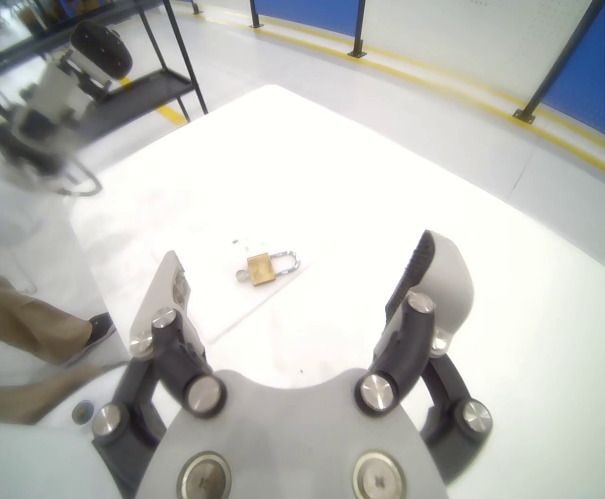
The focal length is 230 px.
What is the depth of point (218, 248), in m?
0.365
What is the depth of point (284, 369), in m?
0.275
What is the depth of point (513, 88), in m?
1.398
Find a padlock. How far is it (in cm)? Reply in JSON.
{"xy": [259, 272], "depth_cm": 33.5}
